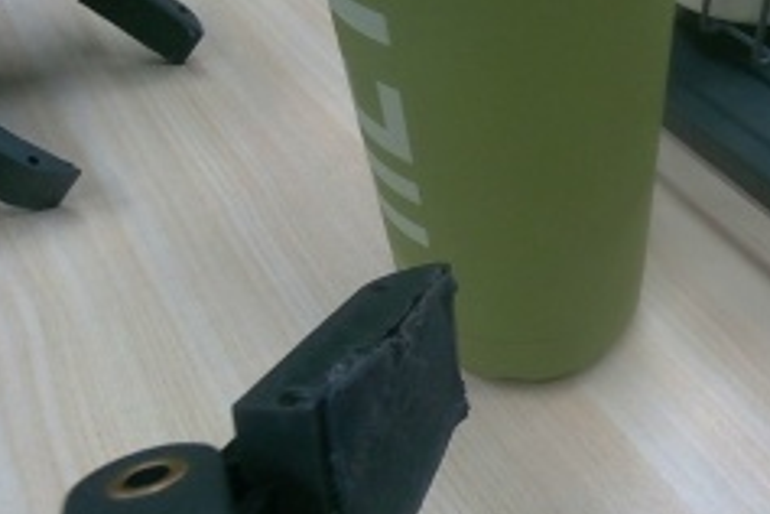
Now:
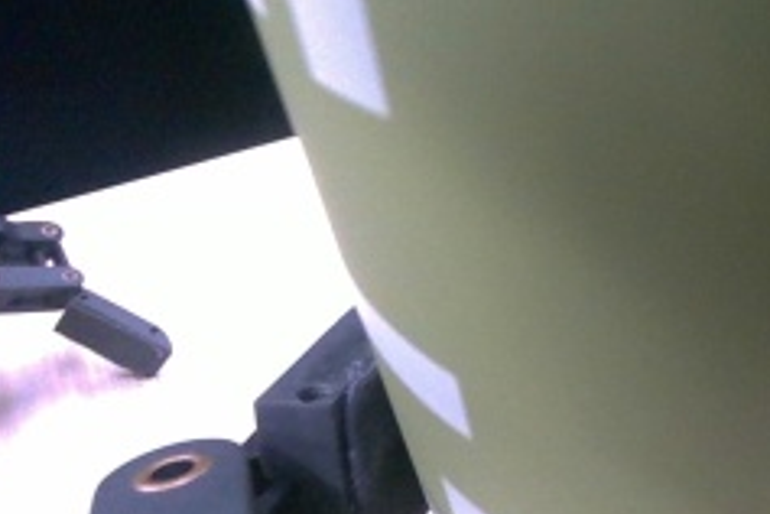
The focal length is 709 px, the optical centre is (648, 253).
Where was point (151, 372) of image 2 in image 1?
[183, 57]
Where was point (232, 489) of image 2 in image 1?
on the gripper
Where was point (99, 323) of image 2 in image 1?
out of view
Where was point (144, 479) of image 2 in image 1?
on the gripper
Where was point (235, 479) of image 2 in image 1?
on the gripper
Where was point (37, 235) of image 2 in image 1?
out of view
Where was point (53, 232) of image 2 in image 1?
out of view
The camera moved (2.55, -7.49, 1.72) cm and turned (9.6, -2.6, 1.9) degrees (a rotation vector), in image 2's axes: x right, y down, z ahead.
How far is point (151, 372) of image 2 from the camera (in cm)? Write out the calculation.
In image 1: (183, 57)
Lens distortion: small
With the camera's turn undone = (183, 57) rotated by (-9.6, 2.6, -1.9) degrees = (236, 198)
Shift in y = 198 - 372 = -174 px
Pixels from centre = 198 - 253 = -55 px
Depth = (focal length * move down - pixels from centre * move ahead) / shift = (709 * (-7.49) - (-55) * 1.72) / (-174) = (-5310.41 - (-94.6)) / (-174) = -5215.81 / (-174) = 30.0 cm
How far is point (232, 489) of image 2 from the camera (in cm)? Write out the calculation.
In image 1: it moves with the camera, so can't triangulate
Depth by eye: about 6.1 cm
